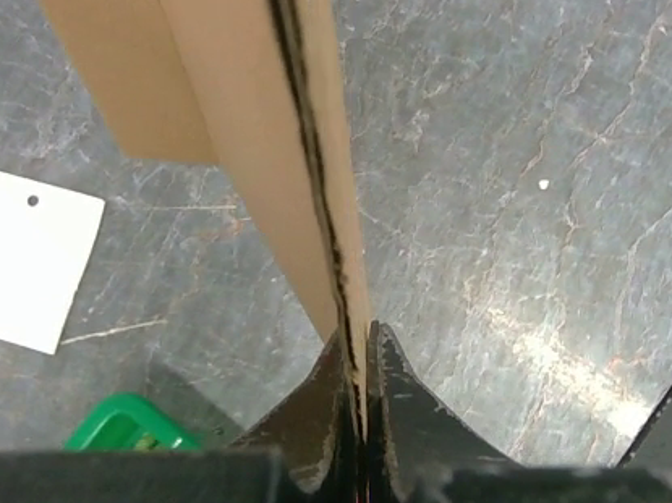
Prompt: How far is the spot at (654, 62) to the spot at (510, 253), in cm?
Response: It's about 18.6 centimetres.

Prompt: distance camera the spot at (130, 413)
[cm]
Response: Looks like 35.5 centimetres.

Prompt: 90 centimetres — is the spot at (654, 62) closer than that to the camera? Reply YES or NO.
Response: YES.

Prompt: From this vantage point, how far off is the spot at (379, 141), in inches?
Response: About 17.6 inches.

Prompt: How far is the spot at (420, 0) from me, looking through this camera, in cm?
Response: Somewhere near 46.8 centimetres.

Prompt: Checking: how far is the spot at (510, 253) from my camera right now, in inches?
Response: It's about 16.9 inches away.

